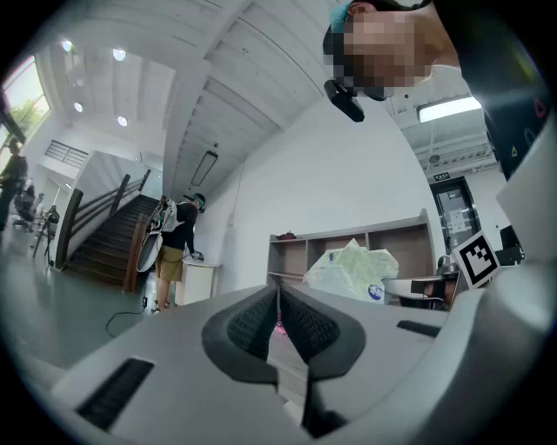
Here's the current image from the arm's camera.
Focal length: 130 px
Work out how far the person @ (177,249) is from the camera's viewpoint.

1.43 m

